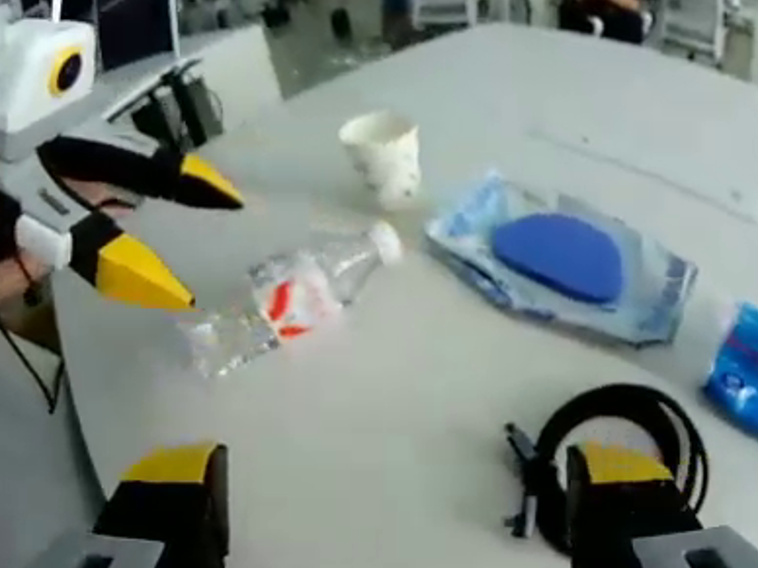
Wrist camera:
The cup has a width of 5.4 cm.
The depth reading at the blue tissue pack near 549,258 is 29.9 cm.
